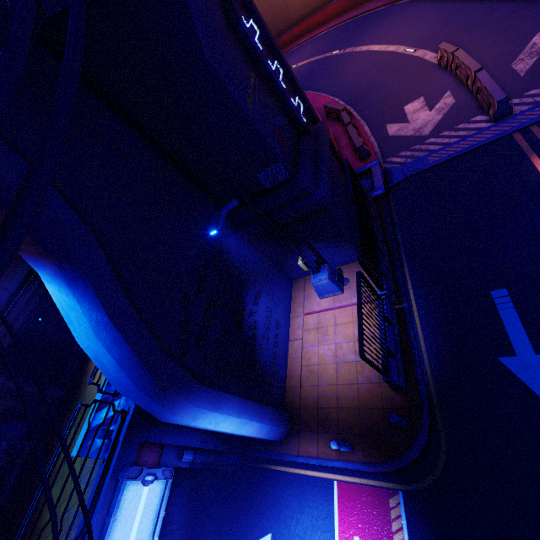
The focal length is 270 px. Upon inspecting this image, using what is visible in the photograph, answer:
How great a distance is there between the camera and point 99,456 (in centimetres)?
697

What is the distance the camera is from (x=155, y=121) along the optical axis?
24.7 ft

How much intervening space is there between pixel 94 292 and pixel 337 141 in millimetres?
15965

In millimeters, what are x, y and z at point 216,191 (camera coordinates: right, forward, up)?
(-1859, 9367, 2708)

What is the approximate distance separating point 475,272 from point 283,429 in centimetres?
787

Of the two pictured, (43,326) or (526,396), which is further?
(43,326)

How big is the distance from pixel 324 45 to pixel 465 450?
34394 millimetres

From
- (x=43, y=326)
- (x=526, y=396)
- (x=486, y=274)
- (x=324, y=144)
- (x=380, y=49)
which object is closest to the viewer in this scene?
(x=526, y=396)

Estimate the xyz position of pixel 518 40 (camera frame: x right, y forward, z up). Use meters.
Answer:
(11.16, 12.12, 10.29)

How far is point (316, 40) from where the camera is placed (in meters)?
29.9

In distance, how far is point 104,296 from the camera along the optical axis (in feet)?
18.1

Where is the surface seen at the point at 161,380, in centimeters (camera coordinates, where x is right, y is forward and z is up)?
(-241, 600, -245)

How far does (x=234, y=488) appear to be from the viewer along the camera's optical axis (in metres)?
9.45

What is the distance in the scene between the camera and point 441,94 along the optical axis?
43.9ft

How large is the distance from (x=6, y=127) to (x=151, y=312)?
459cm

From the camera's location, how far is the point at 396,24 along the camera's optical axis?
2023 centimetres

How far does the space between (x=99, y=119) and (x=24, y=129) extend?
6.03ft

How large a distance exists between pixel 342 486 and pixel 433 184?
36.5ft

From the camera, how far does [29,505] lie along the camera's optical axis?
333 inches

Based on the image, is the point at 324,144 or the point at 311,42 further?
the point at 311,42

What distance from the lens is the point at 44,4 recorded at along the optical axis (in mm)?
3740

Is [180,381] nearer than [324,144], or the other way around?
[180,381]

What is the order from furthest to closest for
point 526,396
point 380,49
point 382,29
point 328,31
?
point 328,31
point 382,29
point 380,49
point 526,396
